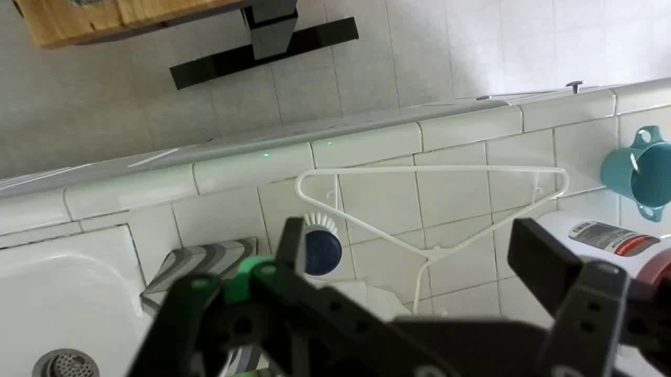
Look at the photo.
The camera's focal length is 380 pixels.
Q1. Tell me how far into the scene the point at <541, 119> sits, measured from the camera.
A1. 22.3 inches

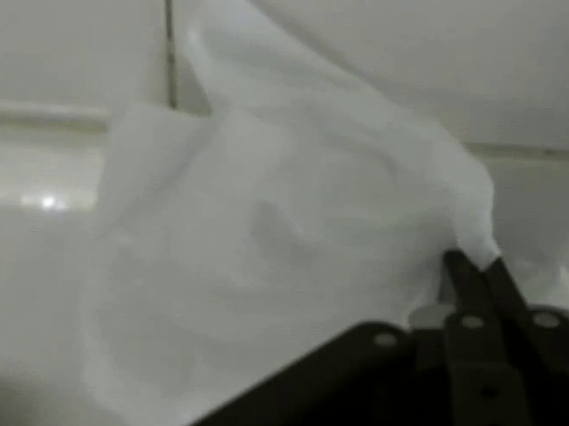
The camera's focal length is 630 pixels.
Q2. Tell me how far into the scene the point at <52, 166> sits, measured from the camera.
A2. 6.4 inches

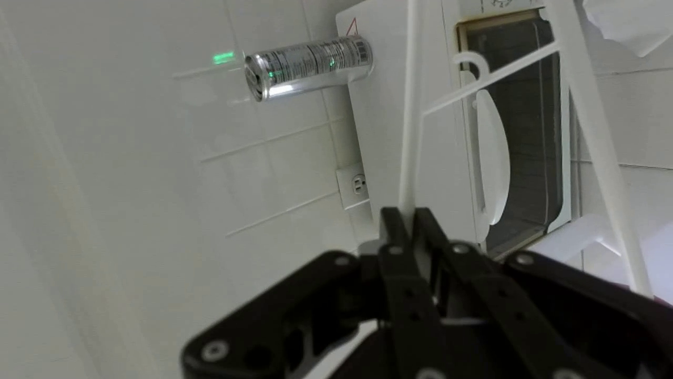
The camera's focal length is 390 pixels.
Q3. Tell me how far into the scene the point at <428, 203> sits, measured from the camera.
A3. 19.8 inches

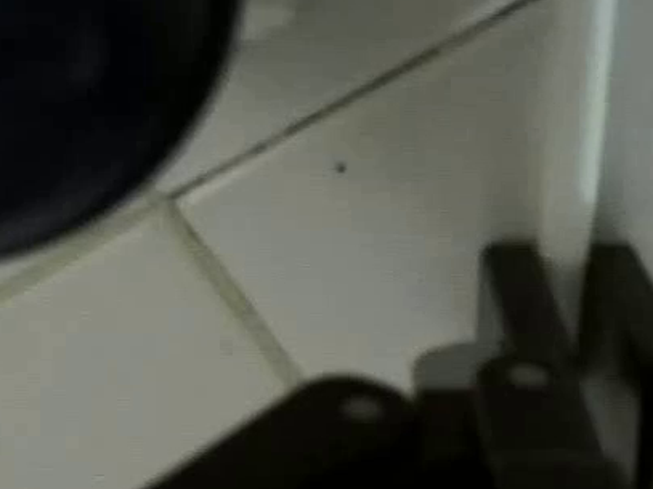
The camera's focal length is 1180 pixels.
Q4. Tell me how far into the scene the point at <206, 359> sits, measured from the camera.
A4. 7.2 inches

